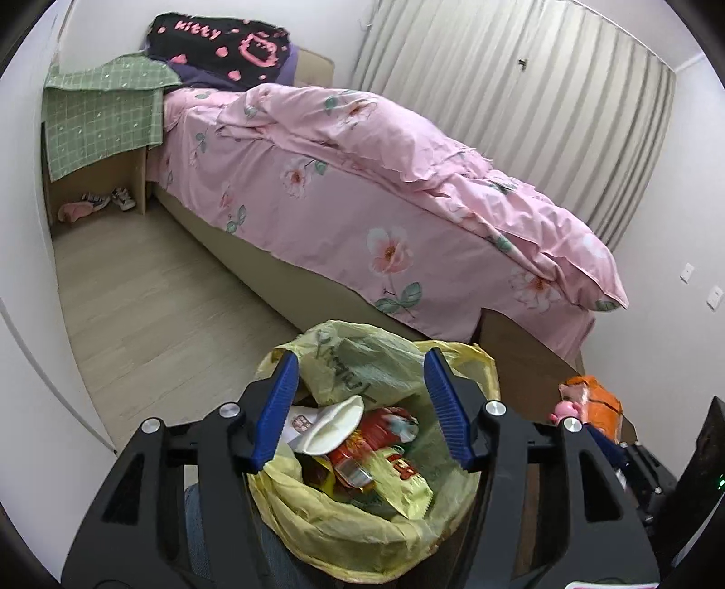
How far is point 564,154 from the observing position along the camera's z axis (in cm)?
151.6

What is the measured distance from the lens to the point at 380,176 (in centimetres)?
53.1

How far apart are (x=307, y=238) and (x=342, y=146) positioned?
0.256 metres

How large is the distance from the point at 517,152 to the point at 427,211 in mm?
1864

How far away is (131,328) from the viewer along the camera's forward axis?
26.52 inches

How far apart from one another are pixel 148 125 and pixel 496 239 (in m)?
1.353

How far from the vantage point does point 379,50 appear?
6.066ft

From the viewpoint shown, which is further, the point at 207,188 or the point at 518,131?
the point at 518,131

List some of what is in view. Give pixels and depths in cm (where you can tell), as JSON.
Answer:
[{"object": "pink floral quilt", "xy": [363, 181], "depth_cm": 56.7}, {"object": "yellow plastic trash bag", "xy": [317, 508], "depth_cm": 14.4}, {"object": "green-covered nightstand", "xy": [100, 123]}, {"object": "brown table", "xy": [530, 363], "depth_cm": 34.7}, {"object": "white paper cup", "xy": [335, 426], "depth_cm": 23.6}]

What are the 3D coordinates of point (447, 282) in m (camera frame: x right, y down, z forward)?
(0.179, -0.014, 0.552)

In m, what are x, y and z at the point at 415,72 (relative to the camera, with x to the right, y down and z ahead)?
(0.479, -1.856, 1.821)

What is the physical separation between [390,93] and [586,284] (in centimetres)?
236.5

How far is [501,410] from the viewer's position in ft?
0.248

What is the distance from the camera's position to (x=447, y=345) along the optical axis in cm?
29.6

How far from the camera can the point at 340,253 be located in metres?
0.666

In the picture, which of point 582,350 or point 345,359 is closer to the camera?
point 345,359

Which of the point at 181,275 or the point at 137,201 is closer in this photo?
the point at 181,275

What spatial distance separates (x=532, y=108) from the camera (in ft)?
4.912
